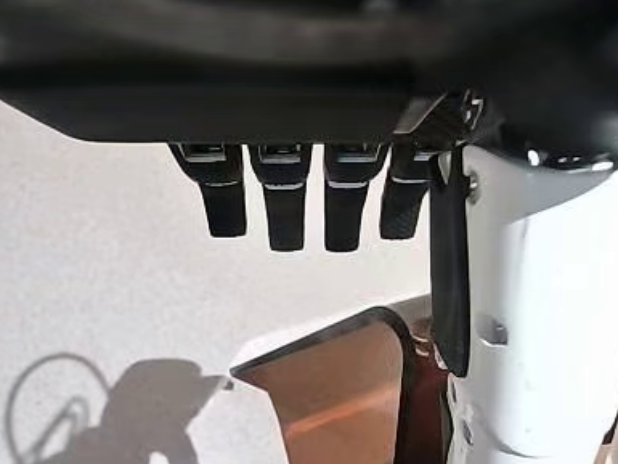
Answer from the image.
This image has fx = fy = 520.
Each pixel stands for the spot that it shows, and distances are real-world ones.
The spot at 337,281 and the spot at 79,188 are 13.5 inches apart.
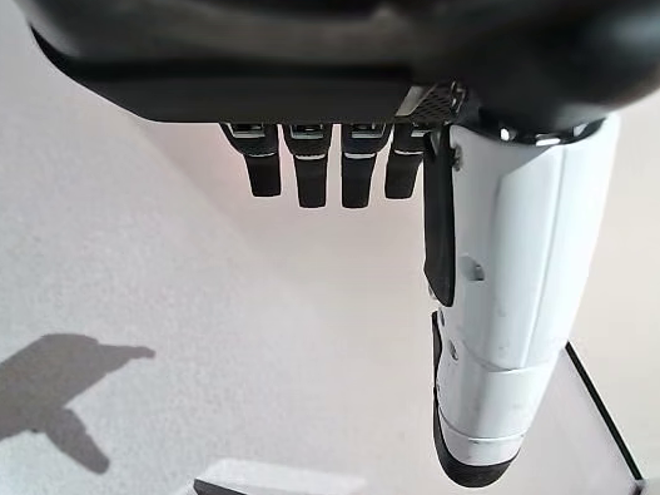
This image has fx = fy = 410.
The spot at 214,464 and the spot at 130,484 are 4.1 inches apart.
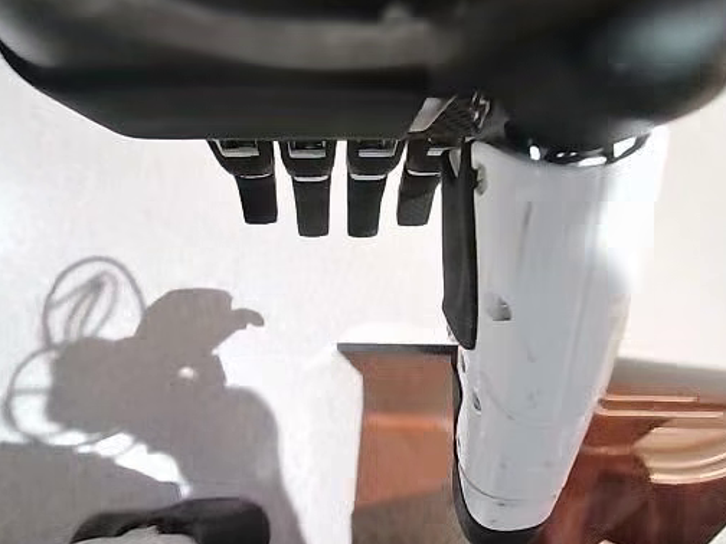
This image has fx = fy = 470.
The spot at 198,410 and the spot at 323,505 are 6.8 inches apart.
